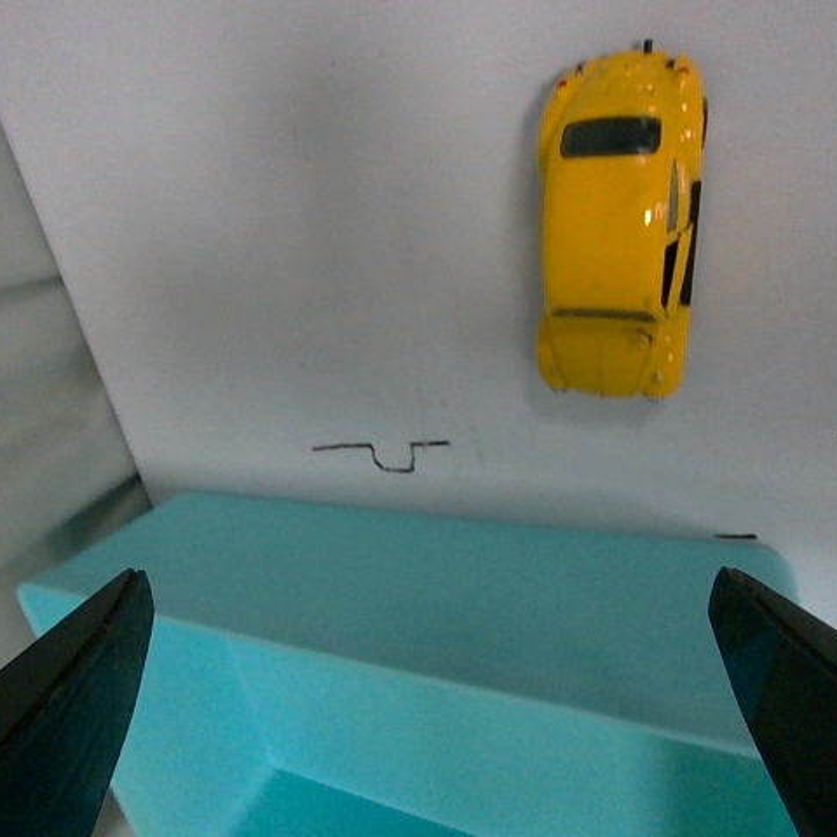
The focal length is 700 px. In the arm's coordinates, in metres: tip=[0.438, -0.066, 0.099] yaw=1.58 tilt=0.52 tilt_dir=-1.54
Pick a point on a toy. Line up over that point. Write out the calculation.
Toy: pixel (623, 129)
Where the gripper would land: (615, 307)
Offset right in the picture ≈ -0.009 m
Offset up in the picture ≈ 0.046 m
Picture right, in the arm's axes = (cos(yaw), sin(yaw)) = (cos(1.58), sin(1.58)) = (-0.009, 1.000)
Picture up, in the arm's axes = (-sin(yaw), cos(yaw)) = (-1.000, -0.009)
Move = offset right × picture right + offset up × picture up = -0.009 × (-0.009, 1.000) + 0.046 × (-1.000, -0.009) = (-0.046, -0.009) m
Target = tip + move = (0.438, -0.066) + (-0.046, -0.009) = (0.392, -0.075) m
Length of the move = √((-0.046)² + (-0.009)²) = 0.047 m
Already lined up (within 0.02 m)? 0.047 ≥ 0.02, so no
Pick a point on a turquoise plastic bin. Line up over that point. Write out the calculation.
Turquoise plastic bin: pixel (281, 736)
Where the gripper would land: (615, 307)
Offset right in the picture ≈ -0.151 m
Offset up in the picture ≈ -0.345 m
Picture right, in the arm's axes = (cos(yaw), sin(yaw)) = (cos(1.58), sin(1.58)) = (-0.009, 1.000)
Picture up, in the arm's axes = (-sin(yaw), cos(yaw)) = (-1.000, -0.009)
Move = offset right × picture right + offset up × picture up = -0.151 × (-0.009, 1.000) + (-0.345) × (-1.000, -0.009) = (0.346, -0.148) m
Target = tip + move = (0.438, -0.066) + (0.346, -0.148) = (0.784, -0.214) m
Length of the move = √(0.346² + (-0.148)²) = 0.376 m
Already lined up (within 0.02 m)? 0.376 ≥ 0.02, so no
